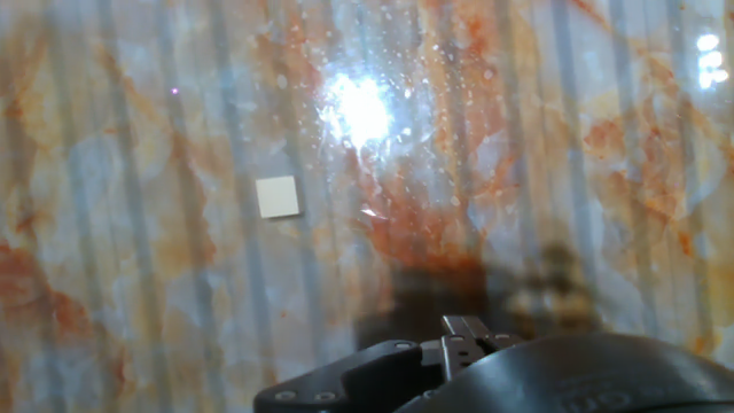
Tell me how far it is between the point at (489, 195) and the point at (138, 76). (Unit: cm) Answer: 30.2 centimeters
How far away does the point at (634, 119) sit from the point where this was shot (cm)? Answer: 42.0 centimeters or so.
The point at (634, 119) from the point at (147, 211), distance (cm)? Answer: Close to 40.4 centimeters.
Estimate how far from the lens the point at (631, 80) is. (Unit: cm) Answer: Around 41.8 centimeters.
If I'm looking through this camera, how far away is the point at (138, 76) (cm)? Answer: That's 42.4 centimeters.
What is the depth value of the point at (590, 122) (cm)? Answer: Estimated at 42.0 centimeters.
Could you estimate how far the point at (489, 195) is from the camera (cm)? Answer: 42.4 centimeters.
